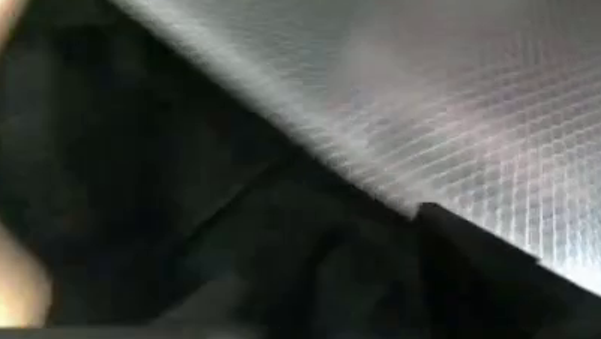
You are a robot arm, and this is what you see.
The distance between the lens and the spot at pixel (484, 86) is twenty centimetres.
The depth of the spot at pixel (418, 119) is nineteen centimetres.
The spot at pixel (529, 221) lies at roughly seventeen centimetres from the camera.
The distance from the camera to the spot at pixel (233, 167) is eighteen centimetres.
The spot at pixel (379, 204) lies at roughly eighteen centimetres from the camera.
